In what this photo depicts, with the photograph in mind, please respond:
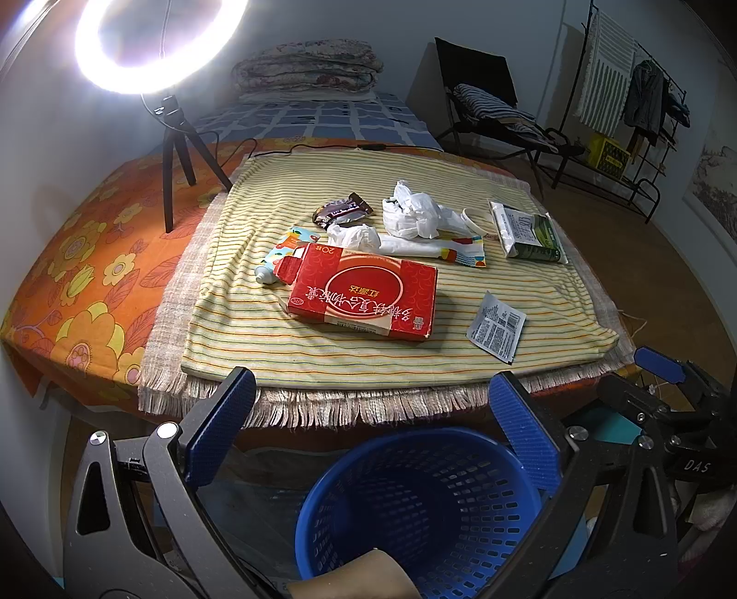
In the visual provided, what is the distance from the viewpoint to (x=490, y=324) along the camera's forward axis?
263 millimetres

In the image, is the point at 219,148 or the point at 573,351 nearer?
the point at 573,351

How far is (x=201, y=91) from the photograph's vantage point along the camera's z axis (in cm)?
89.3

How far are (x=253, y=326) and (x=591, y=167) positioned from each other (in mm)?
2228

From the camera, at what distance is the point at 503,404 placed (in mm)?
93

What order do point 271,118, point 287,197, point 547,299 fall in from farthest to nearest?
point 271,118, point 287,197, point 547,299

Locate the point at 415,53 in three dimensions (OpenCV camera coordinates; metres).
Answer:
(0.287, -1.484, 1.286)

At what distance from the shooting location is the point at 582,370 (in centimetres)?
23.7

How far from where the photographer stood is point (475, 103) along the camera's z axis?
39.31 inches

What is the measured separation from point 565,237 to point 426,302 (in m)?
0.384

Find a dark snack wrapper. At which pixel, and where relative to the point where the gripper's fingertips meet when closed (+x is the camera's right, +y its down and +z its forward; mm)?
[343,212], offset (-32, -132, 209)

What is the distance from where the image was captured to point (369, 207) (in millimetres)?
370

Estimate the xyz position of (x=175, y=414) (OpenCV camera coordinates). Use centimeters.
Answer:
(-15.4, 9.7, 17.2)

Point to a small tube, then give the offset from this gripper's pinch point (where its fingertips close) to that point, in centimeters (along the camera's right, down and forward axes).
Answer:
(267, 275), offset (-9.8, -5.1, 13.1)

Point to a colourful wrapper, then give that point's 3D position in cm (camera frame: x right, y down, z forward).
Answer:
(460,246), at (11.3, -5.6, 33.6)

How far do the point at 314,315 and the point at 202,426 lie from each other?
0.170 meters

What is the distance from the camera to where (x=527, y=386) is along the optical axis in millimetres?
225

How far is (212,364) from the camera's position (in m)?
0.199

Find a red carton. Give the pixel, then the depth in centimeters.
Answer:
(363, 295), 24.7 centimeters

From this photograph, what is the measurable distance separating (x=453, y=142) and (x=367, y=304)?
136.1 cm

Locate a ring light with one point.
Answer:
(159,41)

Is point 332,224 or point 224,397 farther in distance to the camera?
point 332,224

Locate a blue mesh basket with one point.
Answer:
(414,502)
